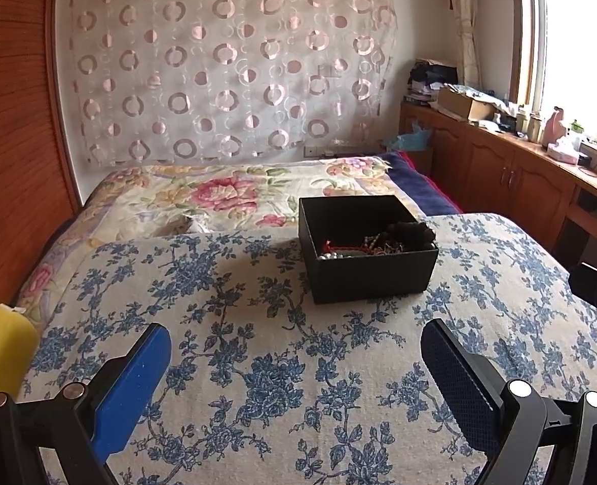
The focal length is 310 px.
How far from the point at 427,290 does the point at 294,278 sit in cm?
15.1

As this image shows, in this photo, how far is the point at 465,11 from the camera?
146.6cm

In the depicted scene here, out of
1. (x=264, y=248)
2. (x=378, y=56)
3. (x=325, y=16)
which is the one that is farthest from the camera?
(x=378, y=56)

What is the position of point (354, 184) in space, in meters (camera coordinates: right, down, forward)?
(0.236, -0.243, 1.286)

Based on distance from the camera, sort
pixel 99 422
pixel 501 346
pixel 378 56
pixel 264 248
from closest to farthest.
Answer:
pixel 99 422 < pixel 501 346 < pixel 264 248 < pixel 378 56

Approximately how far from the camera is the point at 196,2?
4.806ft

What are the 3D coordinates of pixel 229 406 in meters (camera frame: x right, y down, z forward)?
(-0.053, 0.126, 0.213)

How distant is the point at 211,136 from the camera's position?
1.983 metres

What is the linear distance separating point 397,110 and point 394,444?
7.784 feet

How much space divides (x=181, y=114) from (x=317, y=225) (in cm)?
186.3

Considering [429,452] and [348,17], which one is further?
[348,17]

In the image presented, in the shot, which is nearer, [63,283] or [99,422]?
[99,422]

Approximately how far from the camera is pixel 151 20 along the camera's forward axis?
144.7cm

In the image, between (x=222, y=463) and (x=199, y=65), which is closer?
(x=222, y=463)

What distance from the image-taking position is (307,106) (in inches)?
79.35

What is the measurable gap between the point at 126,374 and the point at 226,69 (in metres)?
2.092

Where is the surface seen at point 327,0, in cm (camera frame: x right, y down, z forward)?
(19.4, -160.9, 161.1)

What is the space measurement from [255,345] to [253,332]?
0.051 feet

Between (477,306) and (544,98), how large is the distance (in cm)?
200.1

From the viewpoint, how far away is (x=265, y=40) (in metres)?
1.707

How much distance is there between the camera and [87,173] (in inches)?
73.51

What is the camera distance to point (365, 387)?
0.229m

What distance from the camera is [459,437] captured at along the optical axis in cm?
18.1
